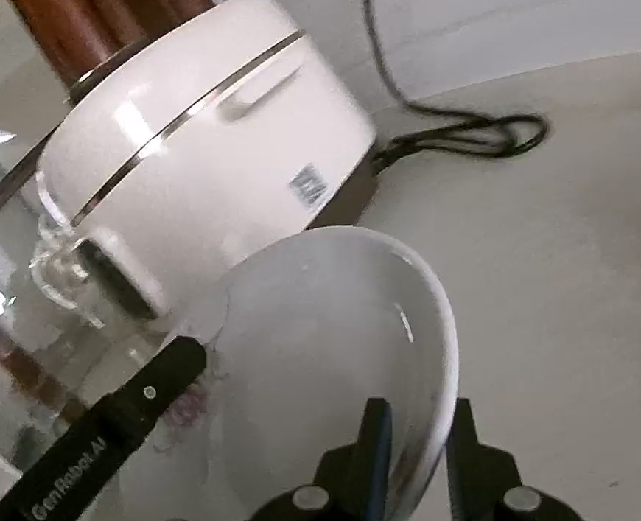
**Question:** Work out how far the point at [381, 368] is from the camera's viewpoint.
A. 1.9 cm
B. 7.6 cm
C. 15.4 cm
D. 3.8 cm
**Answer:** C.

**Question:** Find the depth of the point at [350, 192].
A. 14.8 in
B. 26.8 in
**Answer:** A.

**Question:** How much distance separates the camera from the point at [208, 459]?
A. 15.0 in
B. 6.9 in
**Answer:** B.

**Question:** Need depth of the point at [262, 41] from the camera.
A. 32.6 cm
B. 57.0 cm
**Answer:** A.

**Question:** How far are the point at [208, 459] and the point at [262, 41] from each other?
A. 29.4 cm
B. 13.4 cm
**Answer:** A.

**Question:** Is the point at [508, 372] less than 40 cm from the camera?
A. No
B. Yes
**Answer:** B.

